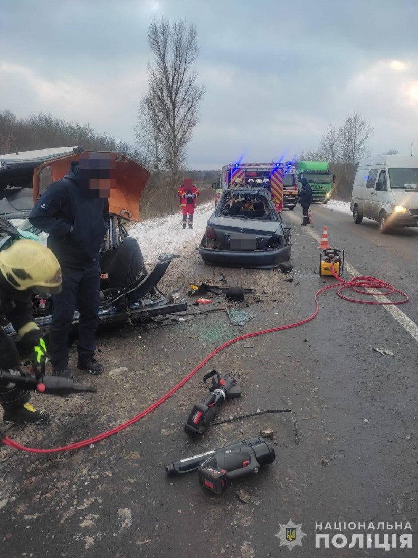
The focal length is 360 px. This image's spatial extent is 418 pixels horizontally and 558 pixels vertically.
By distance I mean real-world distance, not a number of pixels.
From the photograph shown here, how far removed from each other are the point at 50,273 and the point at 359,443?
234cm

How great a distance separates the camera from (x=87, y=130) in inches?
1300

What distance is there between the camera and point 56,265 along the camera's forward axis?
89.2 inches

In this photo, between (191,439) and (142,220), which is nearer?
(191,439)

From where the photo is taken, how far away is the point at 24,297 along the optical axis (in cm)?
243

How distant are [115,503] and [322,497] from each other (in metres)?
1.17

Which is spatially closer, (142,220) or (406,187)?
(406,187)

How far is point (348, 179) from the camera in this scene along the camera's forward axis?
135 feet

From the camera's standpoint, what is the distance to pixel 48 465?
2295 millimetres

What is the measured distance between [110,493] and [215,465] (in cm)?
62

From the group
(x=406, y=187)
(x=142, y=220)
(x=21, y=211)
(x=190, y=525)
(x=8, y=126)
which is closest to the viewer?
(x=190, y=525)

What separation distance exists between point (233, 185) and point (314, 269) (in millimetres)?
9203

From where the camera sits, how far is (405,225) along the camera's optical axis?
36.7 ft

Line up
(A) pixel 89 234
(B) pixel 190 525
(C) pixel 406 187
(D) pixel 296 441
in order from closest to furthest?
(B) pixel 190 525, (D) pixel 296 441, (A) pixel 89 234, (C) pixel 406 187

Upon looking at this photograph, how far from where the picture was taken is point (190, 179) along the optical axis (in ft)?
41.6

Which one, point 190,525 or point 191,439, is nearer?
point 190,525

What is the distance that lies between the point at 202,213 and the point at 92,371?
57.7 feet

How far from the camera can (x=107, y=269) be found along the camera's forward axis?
16.2 feet

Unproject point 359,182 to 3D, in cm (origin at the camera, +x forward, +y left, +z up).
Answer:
(1415, -598, 382)

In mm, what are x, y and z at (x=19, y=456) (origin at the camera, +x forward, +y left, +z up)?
(2386, 1265, -1180)

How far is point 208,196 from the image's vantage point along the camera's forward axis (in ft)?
121

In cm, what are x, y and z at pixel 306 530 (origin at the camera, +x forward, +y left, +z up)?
(185, -50, -130)

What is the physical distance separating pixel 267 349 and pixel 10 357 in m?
2.46
